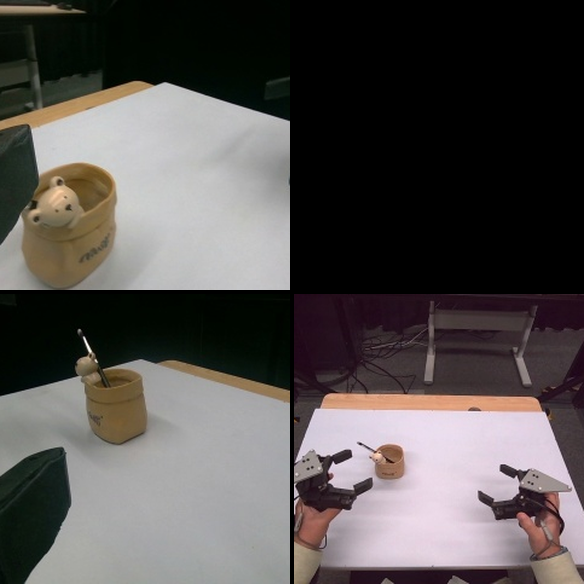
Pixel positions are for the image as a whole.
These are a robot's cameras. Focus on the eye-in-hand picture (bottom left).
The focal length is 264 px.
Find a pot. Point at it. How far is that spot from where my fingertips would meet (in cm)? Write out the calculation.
Where the fingertips would meet: pixel (191, 454), depth ≈ 11.2 cm
Pot: pixel (116, 405), depth ≈ 31.6 cm
Forward = object depth - fingertip depth = 31.6 - 11.2 = 20.4 cm
Right of the fingertips ≈ -7.4 cm
Down from the fingertips ≈ -4.6 cm
Straight-line distance = √(forward² + right² + down²) = √(20.4² + (-7.4)² + (-4.6)²) = 22.2 cm
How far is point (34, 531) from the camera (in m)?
0.069
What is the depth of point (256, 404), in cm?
43.1
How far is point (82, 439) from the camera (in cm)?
35.8
